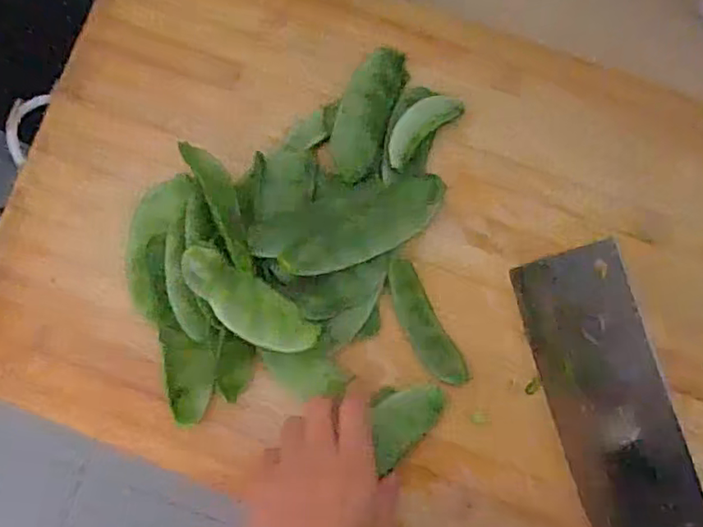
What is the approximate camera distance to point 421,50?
1.398 ft

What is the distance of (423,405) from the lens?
15.70 inches

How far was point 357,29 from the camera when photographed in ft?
1.405

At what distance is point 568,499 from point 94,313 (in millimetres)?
337

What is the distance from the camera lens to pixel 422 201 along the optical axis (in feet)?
1.311

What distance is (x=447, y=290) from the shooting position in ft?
1.324

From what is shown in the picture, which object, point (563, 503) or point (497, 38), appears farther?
point (497, 38)

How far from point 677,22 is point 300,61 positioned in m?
0.271

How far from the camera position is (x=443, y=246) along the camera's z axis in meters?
0.404

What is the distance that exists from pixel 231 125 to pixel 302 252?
0.357 ft

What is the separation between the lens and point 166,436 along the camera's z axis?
40.7 cm

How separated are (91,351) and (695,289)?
40.9 centimetres

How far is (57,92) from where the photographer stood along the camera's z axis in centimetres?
42.6

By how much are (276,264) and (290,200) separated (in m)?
0.045

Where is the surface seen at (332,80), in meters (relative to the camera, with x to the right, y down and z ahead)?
(-0.014, -0.130, 0.428)

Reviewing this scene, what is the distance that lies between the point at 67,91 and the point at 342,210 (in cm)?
21.4

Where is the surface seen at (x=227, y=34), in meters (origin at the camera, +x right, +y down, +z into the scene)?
(-0.088, -0.163, 0.428)

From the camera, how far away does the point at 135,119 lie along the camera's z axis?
1.385 ft

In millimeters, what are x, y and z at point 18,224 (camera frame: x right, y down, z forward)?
(-231, -27, 416)
